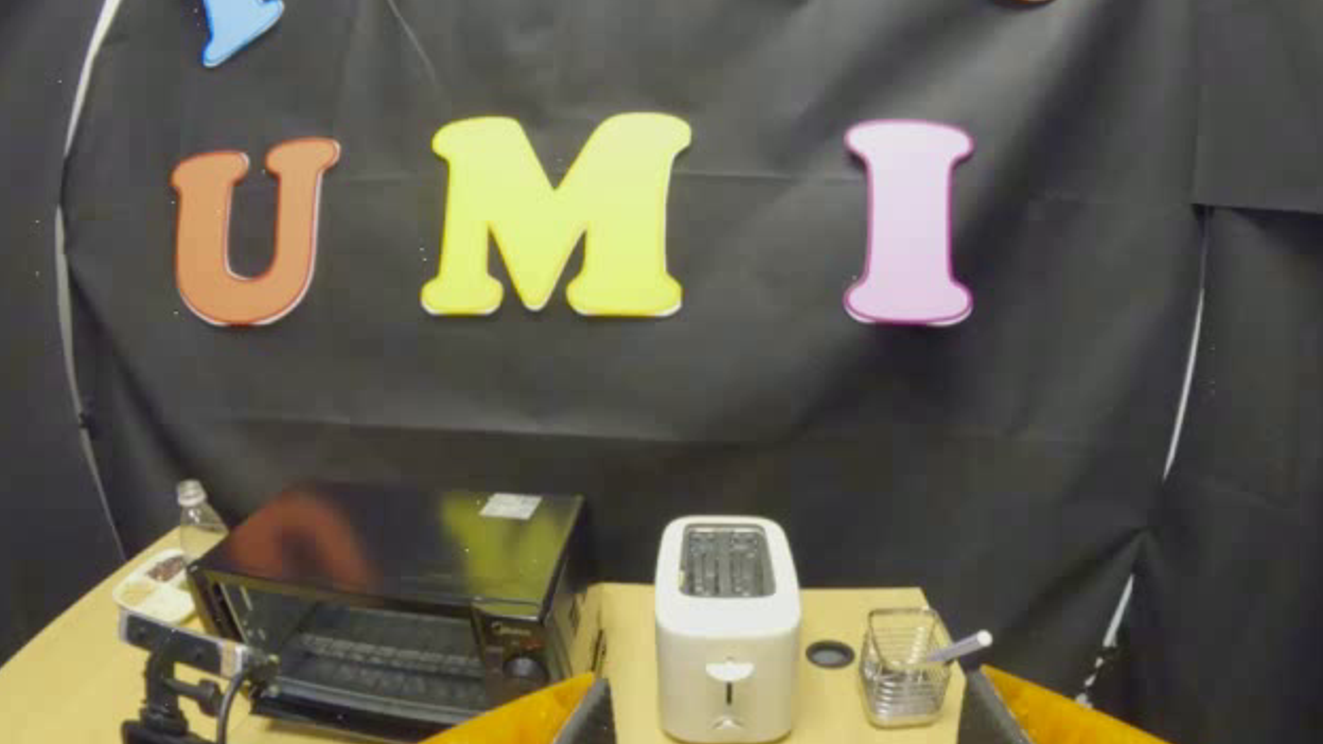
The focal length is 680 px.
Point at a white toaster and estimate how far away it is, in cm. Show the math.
Location: (724, 569)
Endpoints: (656, 629), (798, 629)
Span in pixels = 798 − 656 = 142 px
True span ≈ 10.7 cm
Distance from the camera = focal length × true span ÷ span in pixels = 680 × 10.7 ÷ 142 = 51.2 cm
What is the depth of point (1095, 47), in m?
0.763
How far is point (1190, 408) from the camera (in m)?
0.867
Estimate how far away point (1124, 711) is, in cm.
94.0
